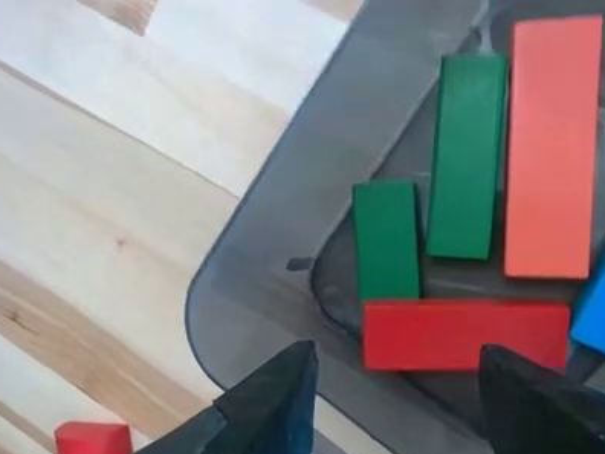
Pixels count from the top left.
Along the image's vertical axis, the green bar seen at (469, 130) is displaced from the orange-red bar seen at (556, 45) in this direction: down.
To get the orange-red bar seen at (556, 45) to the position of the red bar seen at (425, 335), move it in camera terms 1.7 inches left, 4.0 inches down and 0.4 inches forward.
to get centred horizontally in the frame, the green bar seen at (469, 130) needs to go left.
